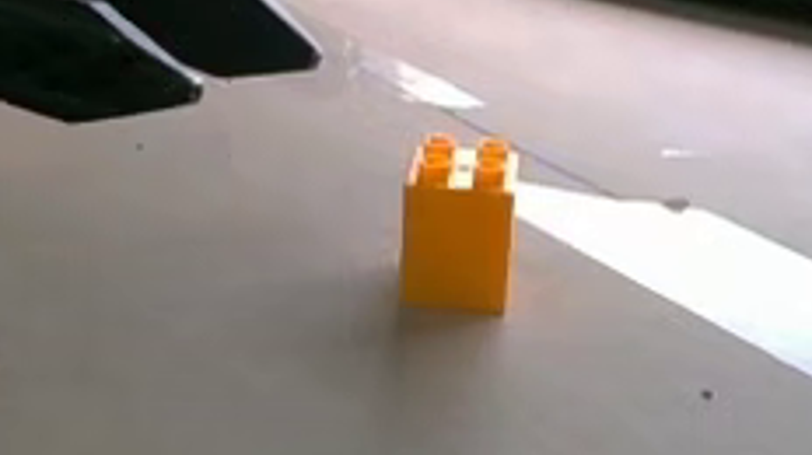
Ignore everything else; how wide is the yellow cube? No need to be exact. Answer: ~0.03 metres.
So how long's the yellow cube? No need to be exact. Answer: ~0.05 metres.
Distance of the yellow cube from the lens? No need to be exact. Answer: ~0.39 metres.
